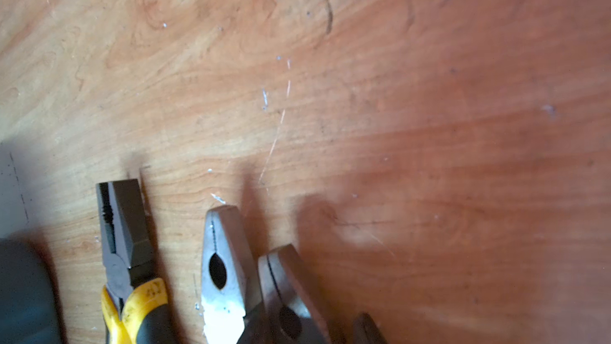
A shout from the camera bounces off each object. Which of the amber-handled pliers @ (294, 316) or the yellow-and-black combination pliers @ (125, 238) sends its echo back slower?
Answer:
The yellow-and-black combination pliers
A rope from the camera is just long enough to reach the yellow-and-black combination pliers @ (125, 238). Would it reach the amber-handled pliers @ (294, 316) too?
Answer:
Yes
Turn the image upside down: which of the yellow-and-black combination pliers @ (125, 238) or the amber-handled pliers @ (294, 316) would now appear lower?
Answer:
The yellow-and-black combination pliers
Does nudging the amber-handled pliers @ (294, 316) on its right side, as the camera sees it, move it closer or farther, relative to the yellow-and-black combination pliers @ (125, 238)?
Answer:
Closer
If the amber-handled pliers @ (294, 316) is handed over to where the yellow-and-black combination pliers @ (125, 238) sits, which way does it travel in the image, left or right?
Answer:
Left
